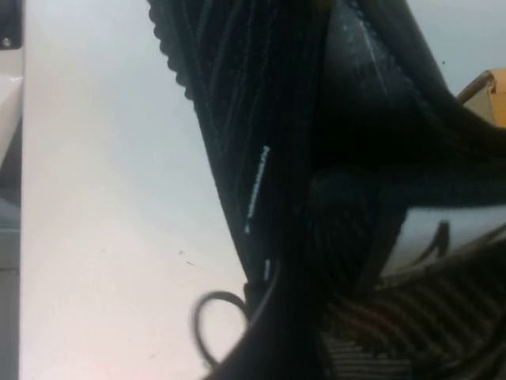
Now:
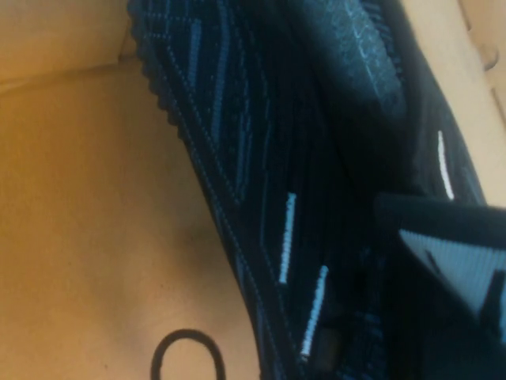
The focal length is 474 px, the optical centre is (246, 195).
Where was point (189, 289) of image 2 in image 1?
out of view
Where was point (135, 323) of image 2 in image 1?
out of view
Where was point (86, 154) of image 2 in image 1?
out of view
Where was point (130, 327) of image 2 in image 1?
out of view
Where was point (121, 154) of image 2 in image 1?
out of view
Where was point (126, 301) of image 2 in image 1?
out of view
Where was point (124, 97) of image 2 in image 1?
out of view
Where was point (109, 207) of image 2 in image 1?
out of view
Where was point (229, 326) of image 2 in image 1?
out of view
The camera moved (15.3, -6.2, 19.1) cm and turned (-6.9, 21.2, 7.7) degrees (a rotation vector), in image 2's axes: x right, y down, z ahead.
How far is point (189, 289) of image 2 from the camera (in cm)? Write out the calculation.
Match in image 1: out of view, so can't triangulate
Estimated depth ≈ 27.4 cm
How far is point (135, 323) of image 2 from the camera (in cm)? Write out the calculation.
Match in image 1: out of view, so can't triangulate
Estimated depth ≈ 26.0 cm
